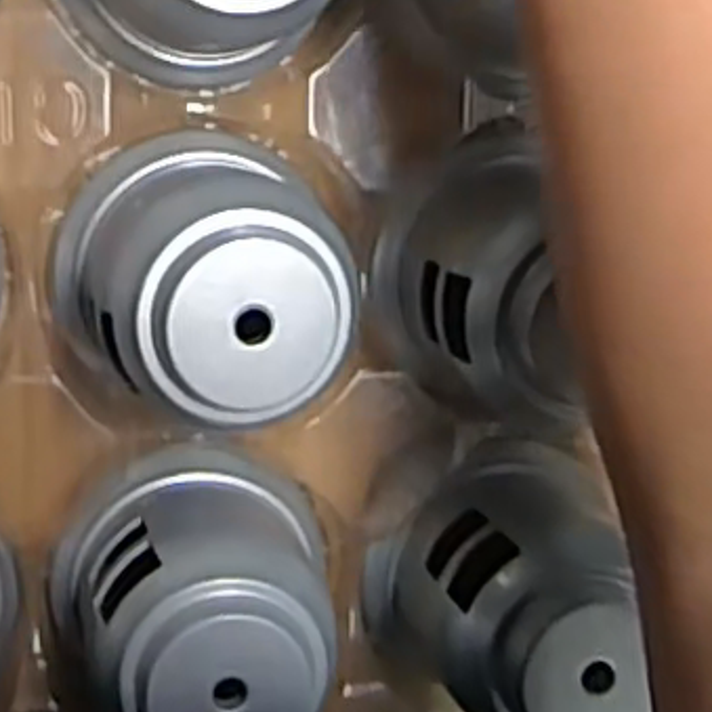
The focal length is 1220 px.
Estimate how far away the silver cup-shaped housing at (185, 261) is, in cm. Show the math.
Edge pixels: (49, 278), (358, 278)
Actual size ≈ 9.0 cm
Size in pixels = 358 - 49 = 309 px
Distance from the camera = focal length · actual size / size in pixels = 1220 · 9.0 / 309 = 35.5 cm
